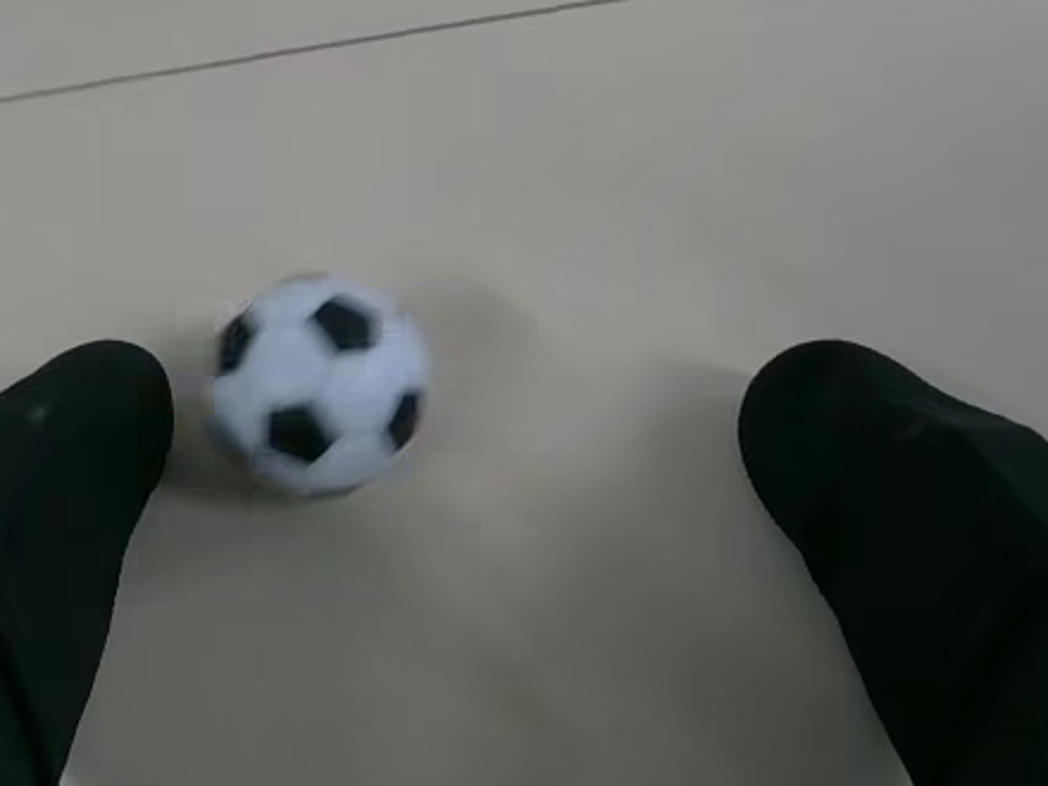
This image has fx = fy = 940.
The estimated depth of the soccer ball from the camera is 8.9 cm.
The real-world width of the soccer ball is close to 2.1 cm.
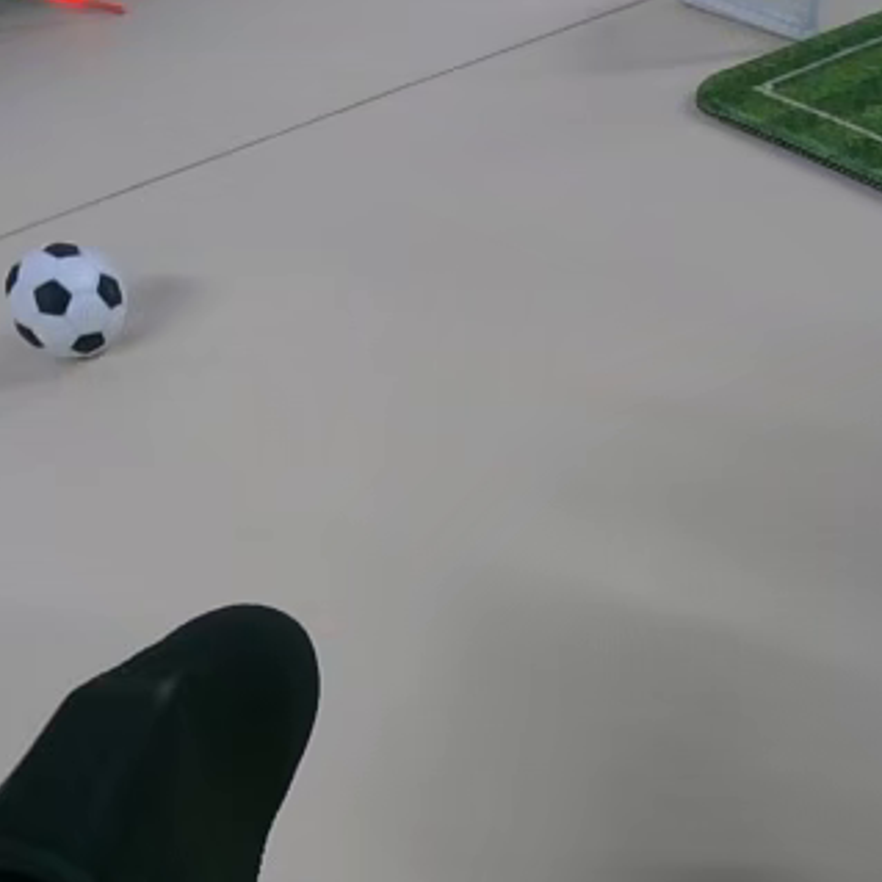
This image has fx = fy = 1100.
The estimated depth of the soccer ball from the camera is 22.6 cm.
